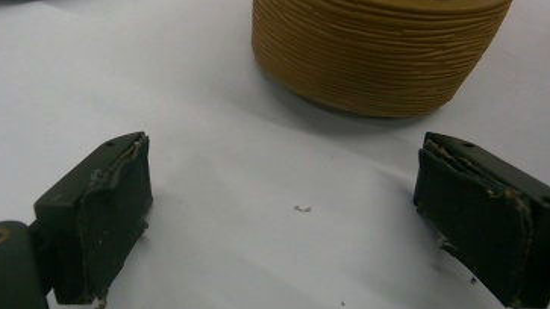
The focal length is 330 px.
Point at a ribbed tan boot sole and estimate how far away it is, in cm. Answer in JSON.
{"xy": [384, 34], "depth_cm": 8.9}
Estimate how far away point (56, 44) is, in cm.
14.9
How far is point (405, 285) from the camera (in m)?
0.086
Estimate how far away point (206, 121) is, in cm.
12.1
